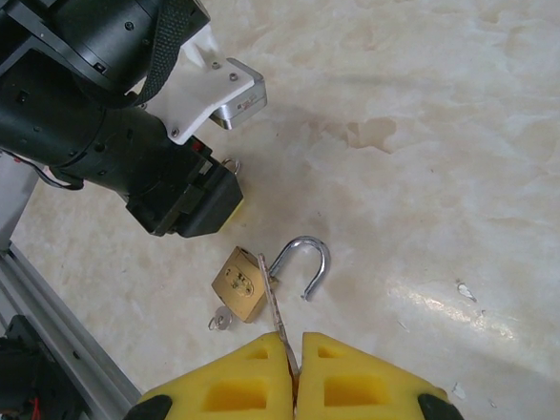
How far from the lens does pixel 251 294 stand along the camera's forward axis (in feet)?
0.910

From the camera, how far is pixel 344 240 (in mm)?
265

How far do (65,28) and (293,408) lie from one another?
6.64 inches

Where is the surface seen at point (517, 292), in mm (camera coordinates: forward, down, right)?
(199, 45, 129)

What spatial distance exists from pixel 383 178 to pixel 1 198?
65.0 cm

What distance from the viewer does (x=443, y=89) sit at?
0.256 meters

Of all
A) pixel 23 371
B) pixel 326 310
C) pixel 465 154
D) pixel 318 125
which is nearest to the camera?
pixel 465 154

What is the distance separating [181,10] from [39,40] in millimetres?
59

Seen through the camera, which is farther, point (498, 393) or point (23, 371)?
point (23, 371)

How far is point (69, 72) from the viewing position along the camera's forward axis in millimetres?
180

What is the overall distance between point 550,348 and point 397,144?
151 millimetres

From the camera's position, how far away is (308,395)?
64 millimetres

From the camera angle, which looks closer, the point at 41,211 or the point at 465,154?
the point at 465,154

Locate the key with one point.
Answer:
(273, 303)

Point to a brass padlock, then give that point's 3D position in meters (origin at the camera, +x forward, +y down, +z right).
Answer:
(238, 281), at (0.286, 0.054, -0.032)

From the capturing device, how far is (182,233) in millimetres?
275

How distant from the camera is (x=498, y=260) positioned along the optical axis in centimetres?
20.8

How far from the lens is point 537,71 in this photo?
0.739ft

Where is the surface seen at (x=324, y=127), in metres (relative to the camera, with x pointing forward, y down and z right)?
(0.304, -0.067, 0.036)
